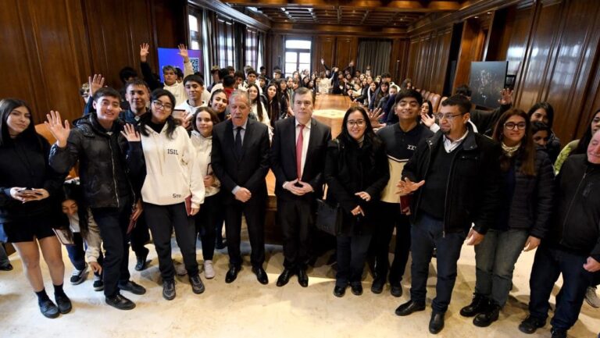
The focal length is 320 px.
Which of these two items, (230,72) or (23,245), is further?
(230,72)

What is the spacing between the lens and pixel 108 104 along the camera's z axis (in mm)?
2012

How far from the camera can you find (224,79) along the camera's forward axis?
4.07 metres

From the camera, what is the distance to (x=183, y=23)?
6.45 meters

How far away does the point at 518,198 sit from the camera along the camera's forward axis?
79.4 inches

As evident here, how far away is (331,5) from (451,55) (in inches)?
159

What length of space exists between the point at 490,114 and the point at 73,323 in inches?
165

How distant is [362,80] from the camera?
39.1 ft

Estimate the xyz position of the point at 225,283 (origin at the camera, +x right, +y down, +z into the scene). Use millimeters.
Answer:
(-622, 958, 2672)

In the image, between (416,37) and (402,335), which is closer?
(402,335)

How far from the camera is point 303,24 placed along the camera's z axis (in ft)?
50.8

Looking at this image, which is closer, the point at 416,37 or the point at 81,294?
the point at 81,294

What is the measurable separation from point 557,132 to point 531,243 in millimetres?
3754

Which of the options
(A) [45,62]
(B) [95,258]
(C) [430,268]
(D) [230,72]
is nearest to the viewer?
(B) [95,258]

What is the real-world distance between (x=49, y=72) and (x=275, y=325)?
373 centimetres

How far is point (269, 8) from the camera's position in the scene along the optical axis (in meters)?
11.0

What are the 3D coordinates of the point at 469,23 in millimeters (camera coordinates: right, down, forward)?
(4367, -3734, 8234)

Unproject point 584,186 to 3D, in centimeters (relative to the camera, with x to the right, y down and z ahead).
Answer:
(165, 10, 186)

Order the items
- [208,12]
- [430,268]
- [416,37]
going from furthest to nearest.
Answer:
1. [416,37]
2. [208,12]
3. [430,268]

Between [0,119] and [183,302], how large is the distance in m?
1.65

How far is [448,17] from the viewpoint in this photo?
923 cm

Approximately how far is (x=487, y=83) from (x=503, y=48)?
1079mm

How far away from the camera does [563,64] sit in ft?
15.3
